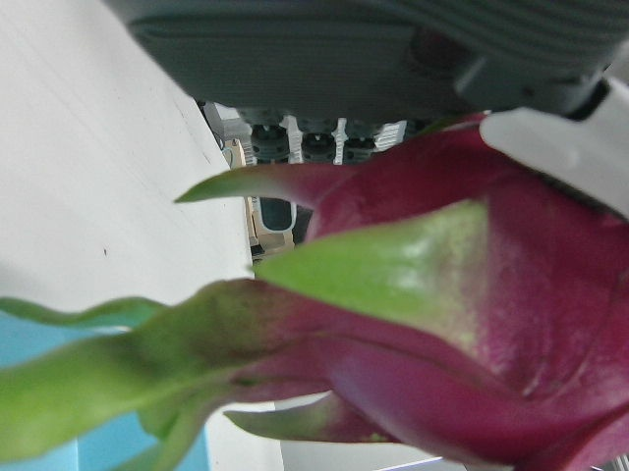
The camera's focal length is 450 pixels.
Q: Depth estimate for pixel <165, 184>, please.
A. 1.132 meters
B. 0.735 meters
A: B
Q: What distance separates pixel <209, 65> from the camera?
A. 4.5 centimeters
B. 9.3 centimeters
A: B
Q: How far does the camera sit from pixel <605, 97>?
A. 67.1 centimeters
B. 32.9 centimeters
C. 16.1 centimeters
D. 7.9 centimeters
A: D
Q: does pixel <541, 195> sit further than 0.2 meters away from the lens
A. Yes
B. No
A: B
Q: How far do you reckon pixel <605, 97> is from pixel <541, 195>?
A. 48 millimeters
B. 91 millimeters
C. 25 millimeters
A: C
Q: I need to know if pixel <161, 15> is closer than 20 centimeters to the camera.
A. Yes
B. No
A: A
